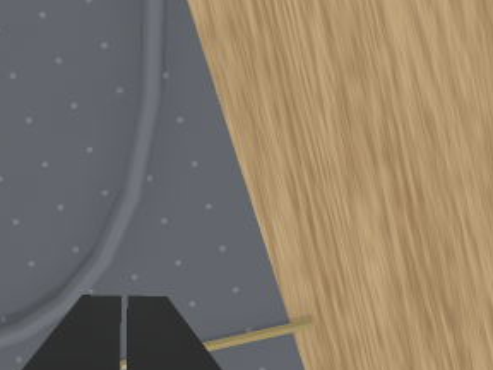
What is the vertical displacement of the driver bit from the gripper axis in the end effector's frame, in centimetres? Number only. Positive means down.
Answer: +6.9
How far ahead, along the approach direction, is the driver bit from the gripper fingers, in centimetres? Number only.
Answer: 12.2
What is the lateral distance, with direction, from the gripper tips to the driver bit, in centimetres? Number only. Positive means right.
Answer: +3.8
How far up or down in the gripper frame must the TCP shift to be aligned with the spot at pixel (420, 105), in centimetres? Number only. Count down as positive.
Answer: -0.2
